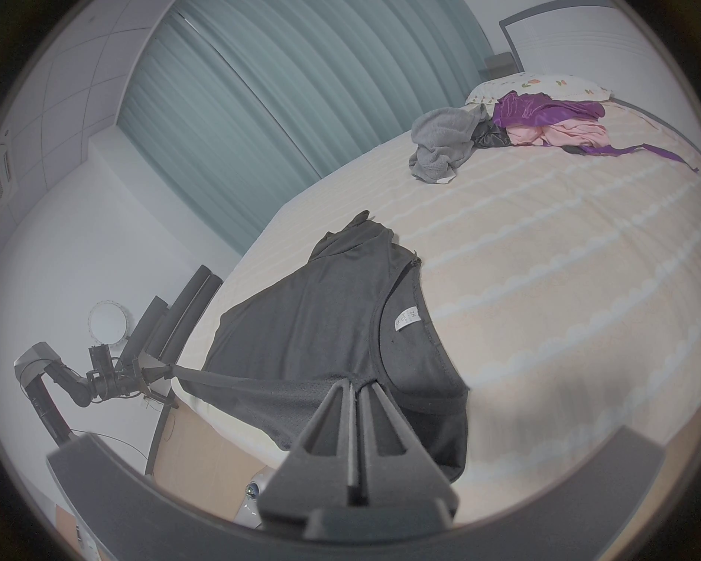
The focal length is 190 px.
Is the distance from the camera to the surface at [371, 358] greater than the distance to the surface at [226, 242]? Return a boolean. False
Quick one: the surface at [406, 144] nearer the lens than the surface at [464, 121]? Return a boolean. False
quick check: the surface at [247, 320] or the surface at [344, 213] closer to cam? surface at [247, 320]
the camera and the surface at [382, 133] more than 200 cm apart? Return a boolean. False
